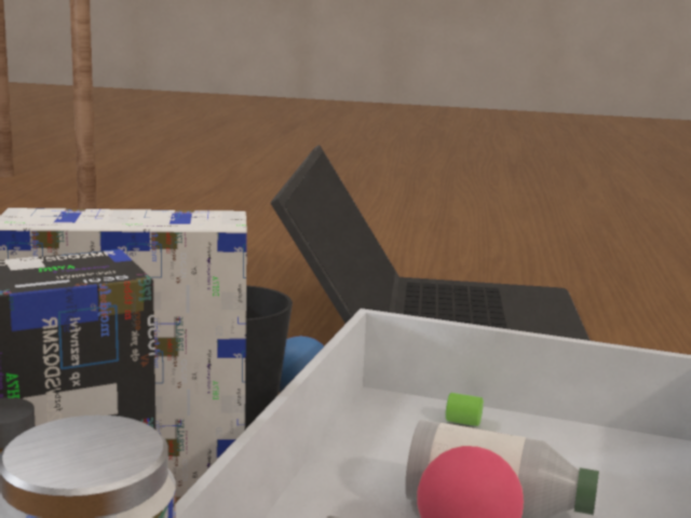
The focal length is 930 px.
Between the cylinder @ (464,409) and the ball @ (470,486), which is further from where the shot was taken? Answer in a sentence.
For the ball @ (470,486) versus the cylinder @ (464,409), the deeper object is the cylinder.
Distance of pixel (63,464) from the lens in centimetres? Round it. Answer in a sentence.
The distance between the lens and pixel (63,464) is 39 centimetres.
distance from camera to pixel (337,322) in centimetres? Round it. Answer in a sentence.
Pixel (337,322) sits 103 centimetres from the camera.
